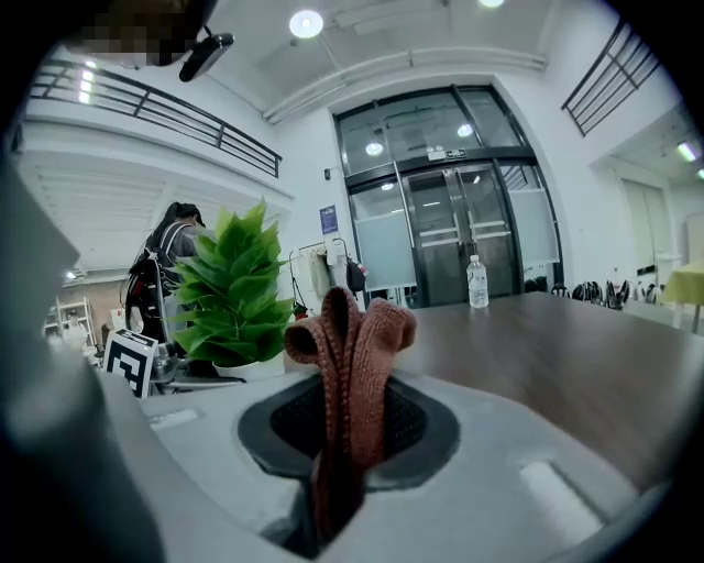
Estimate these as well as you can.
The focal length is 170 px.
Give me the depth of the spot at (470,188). 210.4cm
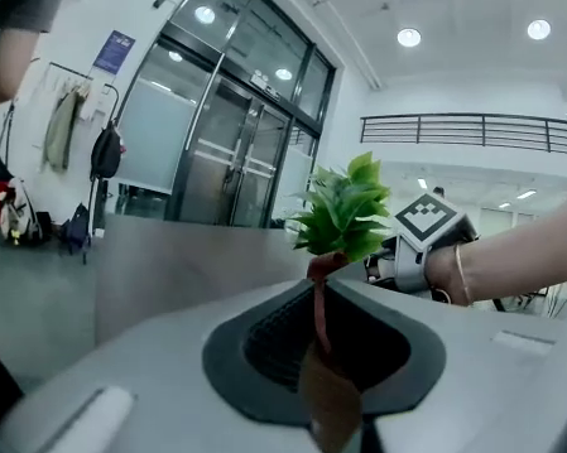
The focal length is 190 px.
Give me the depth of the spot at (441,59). 248.0cm
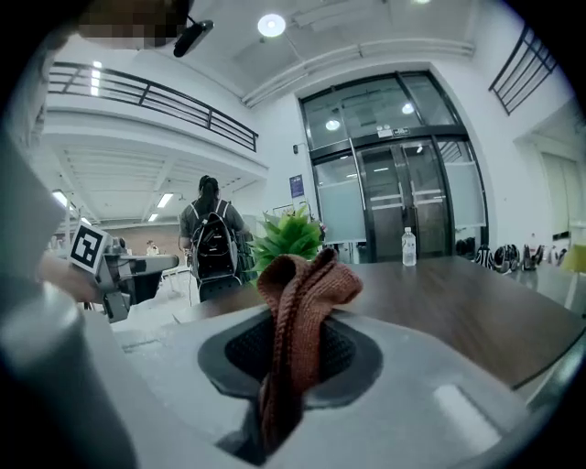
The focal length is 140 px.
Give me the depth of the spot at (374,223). 244.2cm
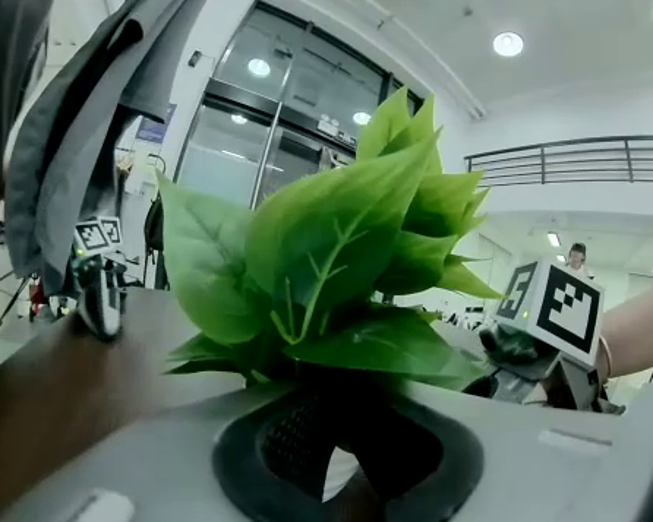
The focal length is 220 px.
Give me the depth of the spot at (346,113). 308.1cm
